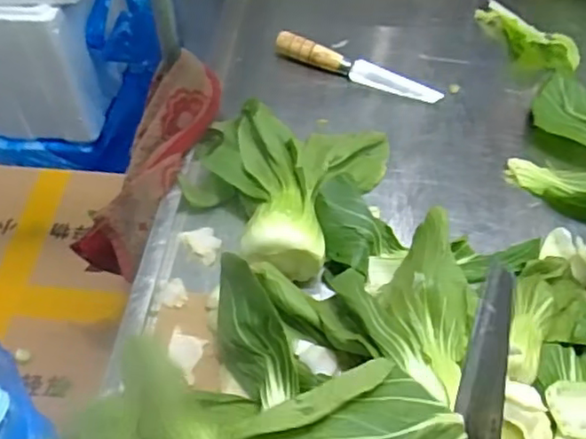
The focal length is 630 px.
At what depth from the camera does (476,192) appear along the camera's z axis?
646 mm

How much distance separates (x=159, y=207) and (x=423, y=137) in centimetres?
29.8

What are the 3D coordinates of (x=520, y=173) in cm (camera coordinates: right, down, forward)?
(23.6, -4.8, 65.6)

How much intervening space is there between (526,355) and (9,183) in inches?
31.45

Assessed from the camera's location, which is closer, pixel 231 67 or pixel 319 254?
pixel 319 254

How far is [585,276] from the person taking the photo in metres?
0.568

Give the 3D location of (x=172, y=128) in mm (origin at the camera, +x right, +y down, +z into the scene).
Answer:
(-123, -93, 646)

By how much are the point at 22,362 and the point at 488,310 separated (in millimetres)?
675

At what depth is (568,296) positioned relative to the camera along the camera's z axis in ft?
1.791

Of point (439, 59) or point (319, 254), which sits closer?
point (319, 254)

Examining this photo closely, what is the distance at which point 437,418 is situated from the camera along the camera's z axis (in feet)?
0.944

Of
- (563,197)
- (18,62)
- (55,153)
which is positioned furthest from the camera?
(55,153)

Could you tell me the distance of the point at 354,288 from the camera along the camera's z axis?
0.514 m

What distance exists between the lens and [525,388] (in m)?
0.472

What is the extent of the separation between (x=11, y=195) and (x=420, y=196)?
2.092ft

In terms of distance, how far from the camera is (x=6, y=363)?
1.755ft

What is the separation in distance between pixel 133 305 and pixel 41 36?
722 mm

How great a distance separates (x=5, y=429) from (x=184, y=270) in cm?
20.8

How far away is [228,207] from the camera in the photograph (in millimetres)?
635

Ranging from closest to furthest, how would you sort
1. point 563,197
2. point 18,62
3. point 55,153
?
1. point 563,197
2. point 18,62
3. point 55,153

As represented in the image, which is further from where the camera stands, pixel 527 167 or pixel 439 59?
pixel 439 59

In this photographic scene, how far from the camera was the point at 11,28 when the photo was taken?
3.488 ft

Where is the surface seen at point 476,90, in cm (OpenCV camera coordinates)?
(21.4, -15.1, 73.9)
